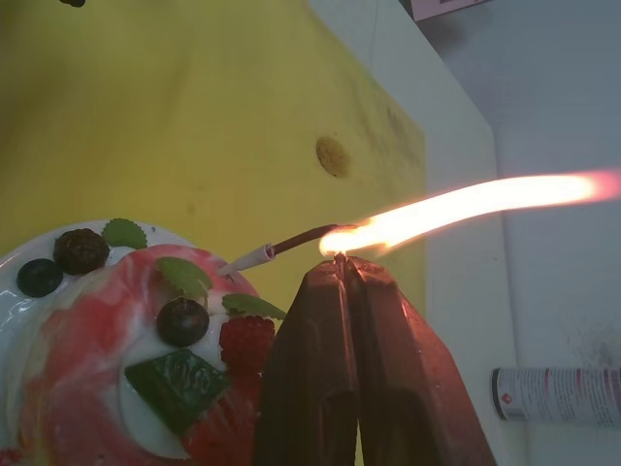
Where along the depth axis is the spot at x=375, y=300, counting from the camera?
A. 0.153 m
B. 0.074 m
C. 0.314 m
B.
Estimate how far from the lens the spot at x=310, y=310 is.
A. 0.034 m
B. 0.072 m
B.
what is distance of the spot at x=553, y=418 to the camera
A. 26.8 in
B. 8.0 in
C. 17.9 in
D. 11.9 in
C.
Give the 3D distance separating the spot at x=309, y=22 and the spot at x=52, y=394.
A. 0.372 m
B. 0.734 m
A.
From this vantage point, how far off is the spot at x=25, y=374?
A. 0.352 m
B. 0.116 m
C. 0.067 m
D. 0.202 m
B.
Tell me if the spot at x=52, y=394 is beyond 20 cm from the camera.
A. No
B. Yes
A.
